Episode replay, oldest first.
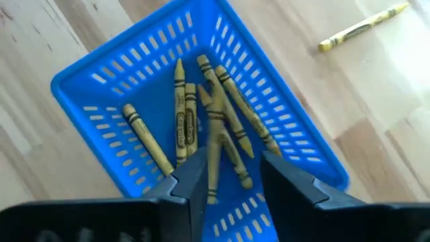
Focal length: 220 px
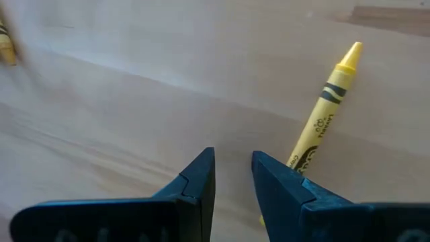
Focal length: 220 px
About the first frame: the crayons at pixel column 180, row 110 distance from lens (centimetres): 17.4
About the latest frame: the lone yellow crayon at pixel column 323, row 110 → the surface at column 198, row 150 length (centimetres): 6.3
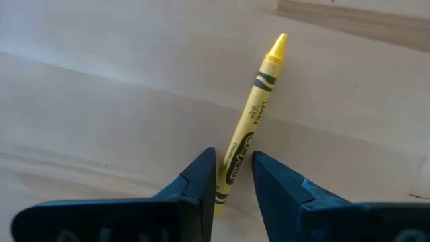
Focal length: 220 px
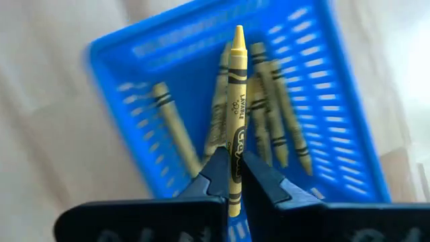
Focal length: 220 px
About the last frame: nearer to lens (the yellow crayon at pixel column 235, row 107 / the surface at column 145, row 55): yellow crayon at pixel column 235, row 107
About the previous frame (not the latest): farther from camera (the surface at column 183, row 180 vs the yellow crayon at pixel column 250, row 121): yellow crayon at pixel column 250, row 121
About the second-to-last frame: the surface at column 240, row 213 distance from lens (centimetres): 11.9
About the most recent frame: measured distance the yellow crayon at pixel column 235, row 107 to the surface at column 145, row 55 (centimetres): 5.9
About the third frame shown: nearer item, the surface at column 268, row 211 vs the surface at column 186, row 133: surface at column 268, row 211
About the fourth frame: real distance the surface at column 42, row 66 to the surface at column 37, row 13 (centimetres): 3.3
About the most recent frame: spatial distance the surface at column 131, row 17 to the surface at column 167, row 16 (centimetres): 6.6
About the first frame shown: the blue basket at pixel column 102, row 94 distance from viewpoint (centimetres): 15.1
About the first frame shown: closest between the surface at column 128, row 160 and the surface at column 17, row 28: surface at column 128, row 160
